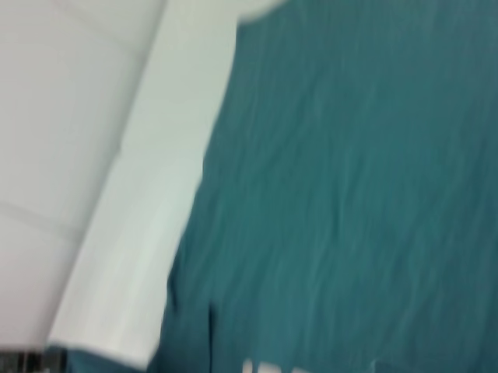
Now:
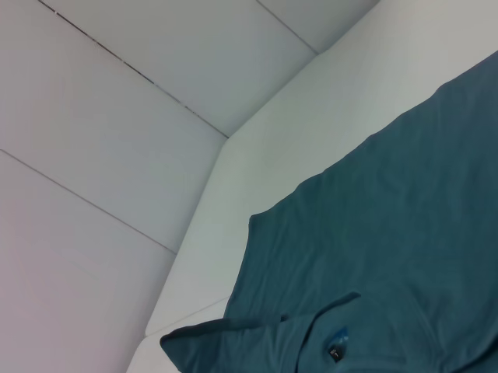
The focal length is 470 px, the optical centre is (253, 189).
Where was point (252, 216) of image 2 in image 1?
[236, 25]
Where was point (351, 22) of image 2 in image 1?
out of view
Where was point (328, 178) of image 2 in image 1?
out of view
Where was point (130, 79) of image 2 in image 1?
out of view
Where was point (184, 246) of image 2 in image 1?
[153, 54]
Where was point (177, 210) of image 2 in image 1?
[143, 10]
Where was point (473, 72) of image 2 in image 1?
out of view
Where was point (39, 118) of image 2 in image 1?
out of view
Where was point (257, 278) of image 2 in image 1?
[246, 99]
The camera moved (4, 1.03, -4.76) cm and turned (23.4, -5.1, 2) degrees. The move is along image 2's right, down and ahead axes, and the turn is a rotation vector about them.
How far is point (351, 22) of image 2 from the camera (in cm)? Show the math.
In image 1: out of view, so can't triangulate
Estimated depth: about 99.4 cm
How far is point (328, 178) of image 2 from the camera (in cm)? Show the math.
In image 1: out of view, so can't triangulate
Estimated depth: about 65.4 cm
